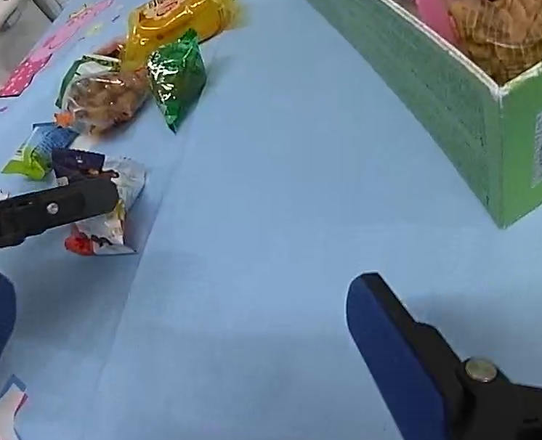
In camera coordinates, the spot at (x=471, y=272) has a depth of 6 inches.
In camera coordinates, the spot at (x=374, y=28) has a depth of 7 inches.
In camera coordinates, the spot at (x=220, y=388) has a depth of 7 inches.
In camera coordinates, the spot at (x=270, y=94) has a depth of 10 inches.
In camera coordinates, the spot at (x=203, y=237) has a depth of 9 inches.
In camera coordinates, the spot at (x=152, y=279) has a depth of 9 inches.
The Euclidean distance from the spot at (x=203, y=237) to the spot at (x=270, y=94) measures 4 inches.
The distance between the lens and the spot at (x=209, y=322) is 7 inches.
